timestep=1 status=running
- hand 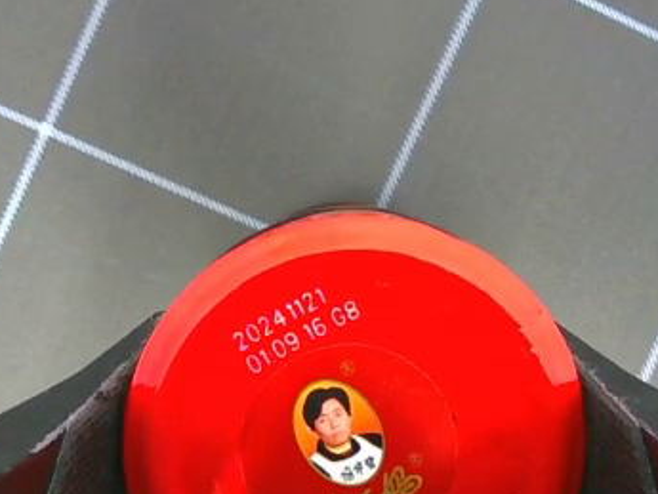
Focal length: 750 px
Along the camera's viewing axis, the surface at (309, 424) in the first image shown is 0.103 m out.
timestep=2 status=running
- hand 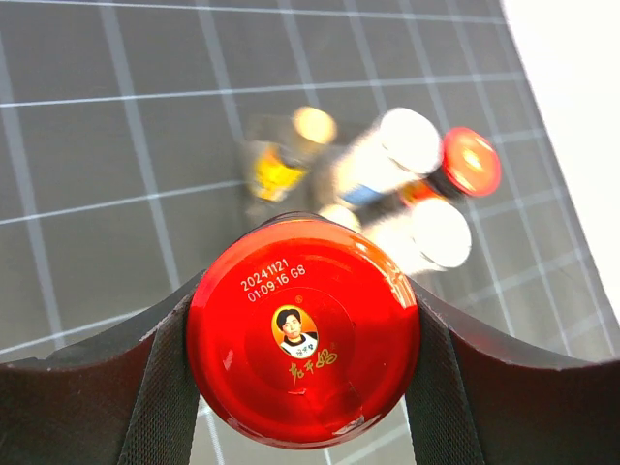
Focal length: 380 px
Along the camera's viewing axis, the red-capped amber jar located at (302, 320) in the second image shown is 0.104 m out.
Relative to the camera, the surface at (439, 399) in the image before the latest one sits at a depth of 0.103 m.
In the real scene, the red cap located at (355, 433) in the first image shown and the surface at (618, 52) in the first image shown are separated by 0.182 m, point to point.
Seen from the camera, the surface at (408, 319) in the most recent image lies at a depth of 0.104 m.
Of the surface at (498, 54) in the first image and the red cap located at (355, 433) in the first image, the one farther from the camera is the surface at (498, 54) in the first image.
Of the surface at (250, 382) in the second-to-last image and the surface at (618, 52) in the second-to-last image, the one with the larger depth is the surface at (618, 52) in the second-to-last image.
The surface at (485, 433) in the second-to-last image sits 0.103 m from the camera.
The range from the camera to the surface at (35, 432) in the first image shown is 0.093 m.
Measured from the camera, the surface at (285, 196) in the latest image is 0.439 m away.
